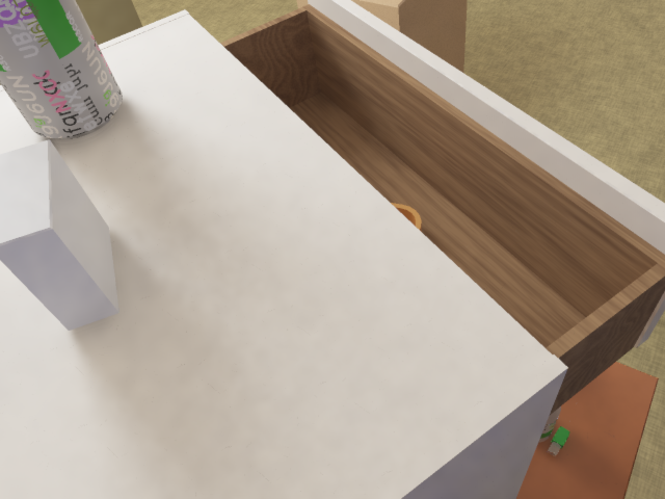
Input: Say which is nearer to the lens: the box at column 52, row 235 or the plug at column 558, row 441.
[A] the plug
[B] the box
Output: B
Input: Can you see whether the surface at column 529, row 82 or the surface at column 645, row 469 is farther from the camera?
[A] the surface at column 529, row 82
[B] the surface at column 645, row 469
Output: A
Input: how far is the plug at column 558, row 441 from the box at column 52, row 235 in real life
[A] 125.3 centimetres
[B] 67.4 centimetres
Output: B
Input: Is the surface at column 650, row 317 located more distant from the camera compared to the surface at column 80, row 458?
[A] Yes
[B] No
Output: A
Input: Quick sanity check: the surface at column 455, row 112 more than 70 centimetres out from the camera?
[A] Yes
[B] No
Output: B
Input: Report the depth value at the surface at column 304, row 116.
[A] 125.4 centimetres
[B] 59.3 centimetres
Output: B
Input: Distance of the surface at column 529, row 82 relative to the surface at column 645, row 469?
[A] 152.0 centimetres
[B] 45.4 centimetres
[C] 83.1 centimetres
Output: A
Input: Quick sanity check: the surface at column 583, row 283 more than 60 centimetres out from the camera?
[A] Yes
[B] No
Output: B
